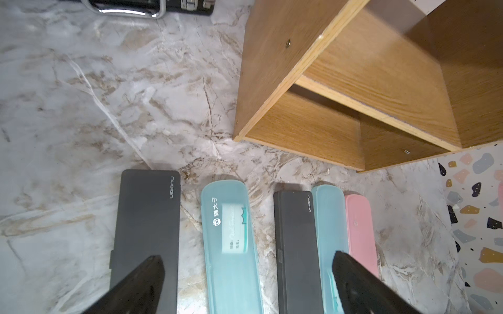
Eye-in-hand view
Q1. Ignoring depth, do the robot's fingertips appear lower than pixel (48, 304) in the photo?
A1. no

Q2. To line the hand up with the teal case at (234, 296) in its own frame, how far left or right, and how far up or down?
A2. left 1.9 centimeters; down 17.2 centimeters

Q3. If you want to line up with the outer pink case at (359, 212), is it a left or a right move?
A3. right

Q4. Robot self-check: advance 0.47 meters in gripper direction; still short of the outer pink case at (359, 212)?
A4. no

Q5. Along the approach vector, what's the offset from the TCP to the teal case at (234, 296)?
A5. 7.6 centimeters

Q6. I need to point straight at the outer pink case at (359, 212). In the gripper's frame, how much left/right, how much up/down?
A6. right 23.1 centimeters; down 16.2 centimeters

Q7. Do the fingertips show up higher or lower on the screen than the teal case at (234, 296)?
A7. higher

